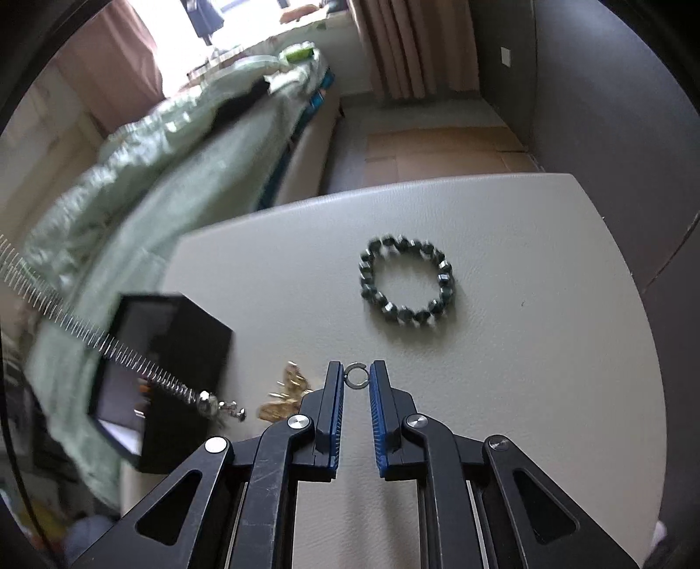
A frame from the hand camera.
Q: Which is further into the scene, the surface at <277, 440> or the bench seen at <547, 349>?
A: bench seen at <547, 349>
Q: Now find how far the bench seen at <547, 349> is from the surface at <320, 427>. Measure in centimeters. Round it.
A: 13
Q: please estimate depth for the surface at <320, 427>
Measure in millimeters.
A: 77
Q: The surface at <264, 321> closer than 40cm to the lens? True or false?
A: true
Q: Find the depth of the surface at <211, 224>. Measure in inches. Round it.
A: 14
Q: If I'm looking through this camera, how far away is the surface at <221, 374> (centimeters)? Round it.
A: 18
